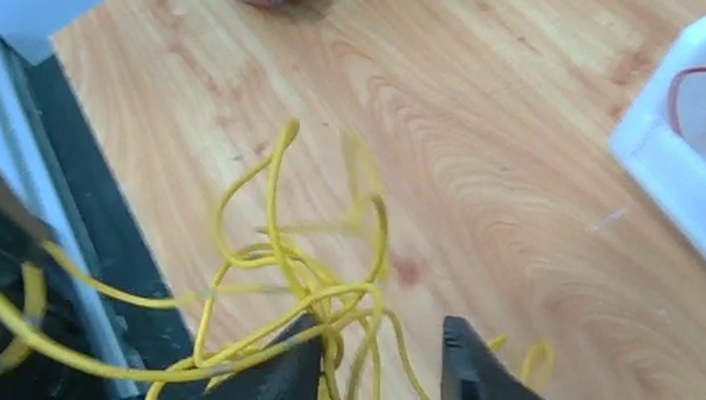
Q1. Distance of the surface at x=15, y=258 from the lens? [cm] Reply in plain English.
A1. About 11.0 cm from the camera.

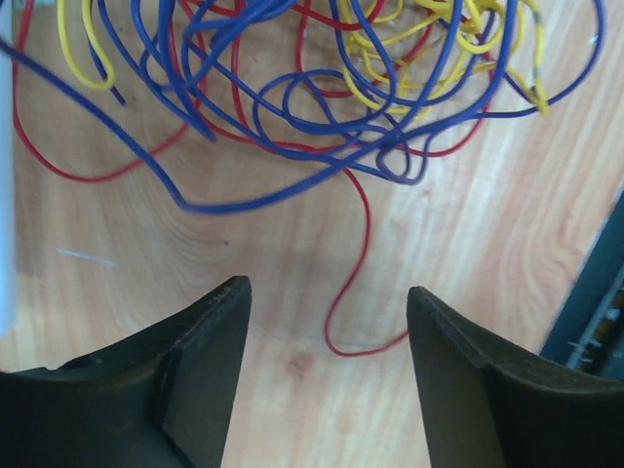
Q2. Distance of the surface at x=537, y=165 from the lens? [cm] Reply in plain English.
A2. About 16.3 cm from the camera.

